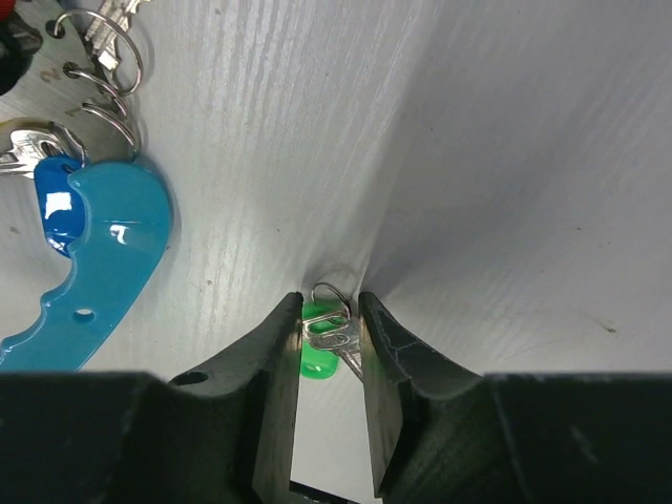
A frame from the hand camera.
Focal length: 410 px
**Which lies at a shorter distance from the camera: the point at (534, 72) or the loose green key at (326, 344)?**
The point at (534, 72), I think.

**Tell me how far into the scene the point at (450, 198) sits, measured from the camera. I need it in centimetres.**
Roughly 11.9 centimetres.

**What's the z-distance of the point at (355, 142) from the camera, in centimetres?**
It's about 11.4 centimetres away.

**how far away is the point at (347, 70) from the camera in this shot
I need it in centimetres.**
It's roughly 10.3 centimetres from the lens.

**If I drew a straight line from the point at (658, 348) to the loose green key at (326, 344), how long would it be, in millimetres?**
Looks like 117 millimetres.

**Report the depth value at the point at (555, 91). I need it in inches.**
Roughly 3.8 inches.

